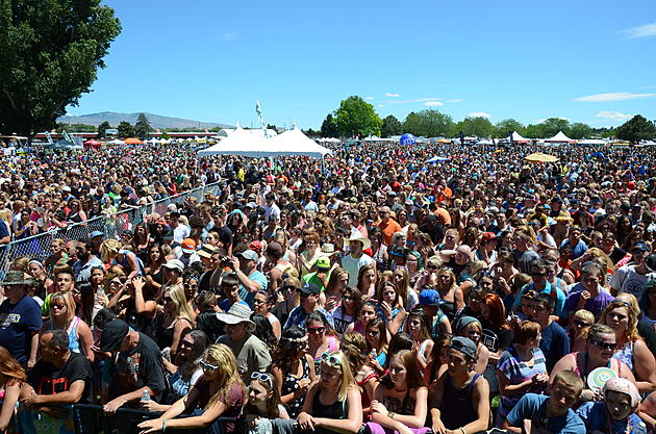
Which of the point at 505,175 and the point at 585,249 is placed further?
the point at 505,175

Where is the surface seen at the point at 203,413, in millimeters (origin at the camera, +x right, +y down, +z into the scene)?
(-826, 1306, 3264)

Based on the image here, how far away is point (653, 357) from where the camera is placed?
12.2 feet

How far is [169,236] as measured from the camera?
7988 mm

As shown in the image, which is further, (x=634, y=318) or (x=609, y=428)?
(x=634, y=318)

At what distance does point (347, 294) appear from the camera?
4695mm

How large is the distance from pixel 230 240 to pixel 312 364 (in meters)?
4.70

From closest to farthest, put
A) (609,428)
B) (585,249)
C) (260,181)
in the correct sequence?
(609,428), (585,249), (260,181)

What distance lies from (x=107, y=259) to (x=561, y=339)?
564 centimetres

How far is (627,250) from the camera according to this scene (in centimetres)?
685

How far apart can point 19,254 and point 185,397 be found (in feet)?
22.0

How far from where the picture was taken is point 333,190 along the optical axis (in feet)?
45.3

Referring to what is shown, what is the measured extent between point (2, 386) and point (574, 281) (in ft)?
19.8

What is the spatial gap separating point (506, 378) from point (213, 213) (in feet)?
20.2

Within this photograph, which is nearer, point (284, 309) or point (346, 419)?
point (346, 419)

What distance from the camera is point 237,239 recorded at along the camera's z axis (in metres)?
8.44

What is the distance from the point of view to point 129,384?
146 inches

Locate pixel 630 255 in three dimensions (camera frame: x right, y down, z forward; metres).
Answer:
(3.82, 0.49, 6.21)

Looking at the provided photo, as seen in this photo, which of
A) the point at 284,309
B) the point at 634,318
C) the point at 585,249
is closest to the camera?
the point at 634,318

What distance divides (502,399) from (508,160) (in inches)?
1152

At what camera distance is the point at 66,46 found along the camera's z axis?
3775 centimetres

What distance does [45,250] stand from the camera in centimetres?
909

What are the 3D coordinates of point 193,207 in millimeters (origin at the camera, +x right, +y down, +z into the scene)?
(-2948, -205, 10750)
